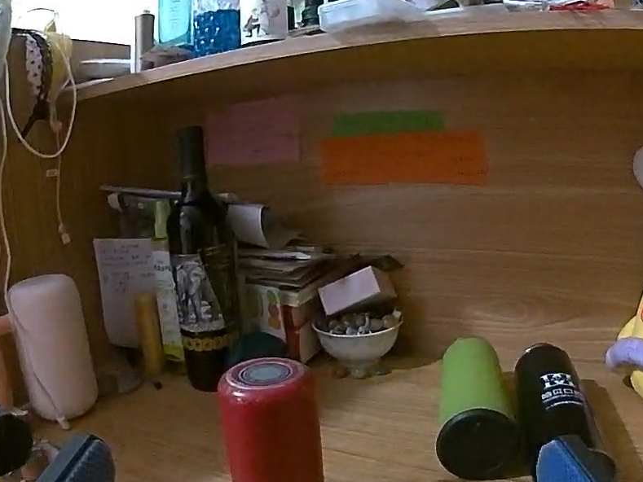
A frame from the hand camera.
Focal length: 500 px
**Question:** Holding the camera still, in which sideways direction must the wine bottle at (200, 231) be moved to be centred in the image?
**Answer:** right

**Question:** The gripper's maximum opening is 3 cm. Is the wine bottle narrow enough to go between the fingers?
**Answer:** no

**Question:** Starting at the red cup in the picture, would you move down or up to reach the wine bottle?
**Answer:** up

